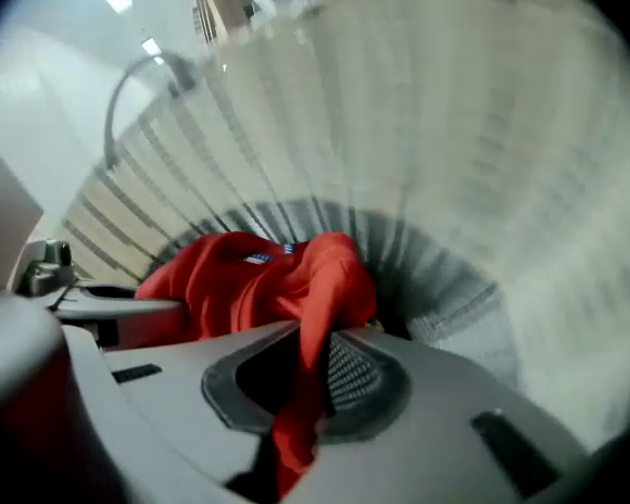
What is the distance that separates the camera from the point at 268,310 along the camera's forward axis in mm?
121

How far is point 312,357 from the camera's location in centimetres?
9.2

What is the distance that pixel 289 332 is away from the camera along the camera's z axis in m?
0.089

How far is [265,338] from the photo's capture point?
8.0cm

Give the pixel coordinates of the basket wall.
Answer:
[448, 163]

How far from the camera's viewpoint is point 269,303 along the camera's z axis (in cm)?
12.2

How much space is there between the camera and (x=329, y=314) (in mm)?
96

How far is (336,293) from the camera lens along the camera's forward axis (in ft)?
0.324

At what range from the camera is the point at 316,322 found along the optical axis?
3.78 inches
